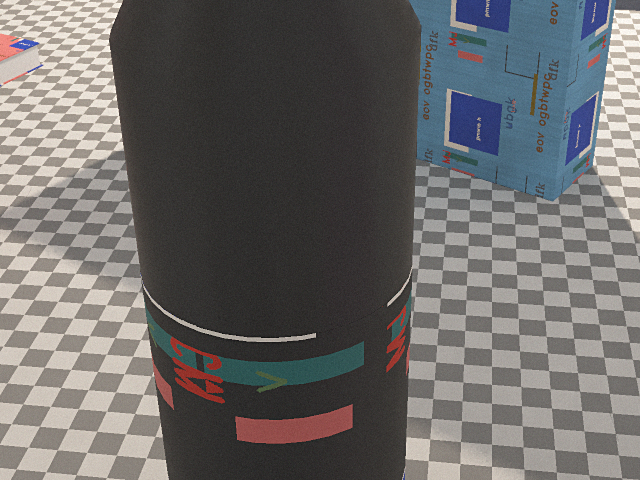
* **more distant of the spot at pixel (73,311) / the spot at pixel (365,10):** The spot at pixel (73,311)
* **sensor-to-spot at pixel (639,160) distance:** 28 inches
* **camera range to the spot at pixel (301,407):** 12 inches
* **lens-to-spot at pixel (189,373) distance:** 12 inches
* **real distance the spot at pixel (73,311) to the spot at pixel (202,349):** 11 inches
* **lens-to-spot at pixel (202,349) distance:** 12 inches
